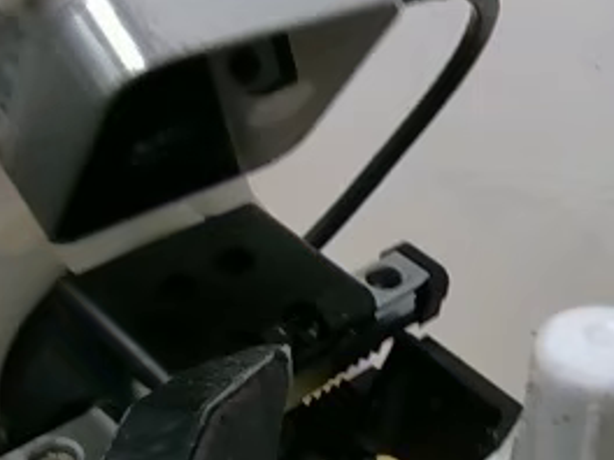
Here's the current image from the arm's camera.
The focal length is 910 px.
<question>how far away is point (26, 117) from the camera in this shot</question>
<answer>I'd say 113 millimetres.</answer>
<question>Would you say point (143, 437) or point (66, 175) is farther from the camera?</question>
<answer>Point (66, 175) is deeper.</answer>
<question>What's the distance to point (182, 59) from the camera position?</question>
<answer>Roughly 100 millimetres.</answer>
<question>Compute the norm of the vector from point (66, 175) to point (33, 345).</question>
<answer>About 43 millimetres, straight-line.</answer>
